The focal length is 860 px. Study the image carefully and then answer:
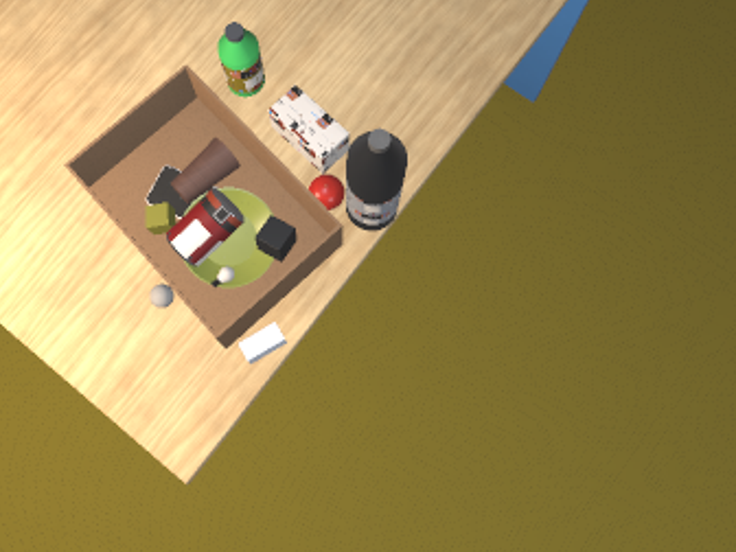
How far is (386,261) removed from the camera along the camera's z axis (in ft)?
7.122

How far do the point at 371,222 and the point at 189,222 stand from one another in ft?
0.965

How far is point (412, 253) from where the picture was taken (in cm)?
217.8

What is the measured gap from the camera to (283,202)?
145.0 cm

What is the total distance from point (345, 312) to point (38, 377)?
777 millimetres

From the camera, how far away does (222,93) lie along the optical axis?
1.493 meters

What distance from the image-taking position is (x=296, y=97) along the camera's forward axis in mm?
1414

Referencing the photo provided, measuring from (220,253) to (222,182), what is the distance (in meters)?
0.128

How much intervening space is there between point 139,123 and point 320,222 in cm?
34.9

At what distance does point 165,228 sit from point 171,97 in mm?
225

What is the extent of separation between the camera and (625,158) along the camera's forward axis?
2249 millimetres

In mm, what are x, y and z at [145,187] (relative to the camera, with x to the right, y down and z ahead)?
(-385, -153, 1448)

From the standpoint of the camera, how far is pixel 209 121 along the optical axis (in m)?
1.478

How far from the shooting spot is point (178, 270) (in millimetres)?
1419

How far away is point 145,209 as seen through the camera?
4.584ft

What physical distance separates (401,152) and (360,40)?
0.401 metres

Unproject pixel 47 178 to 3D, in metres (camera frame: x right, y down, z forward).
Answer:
(-0.562, -0.170, 1.449)

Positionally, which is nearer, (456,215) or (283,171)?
(283,171)

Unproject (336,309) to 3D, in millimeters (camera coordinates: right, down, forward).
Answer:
(-81, 83, 2140)
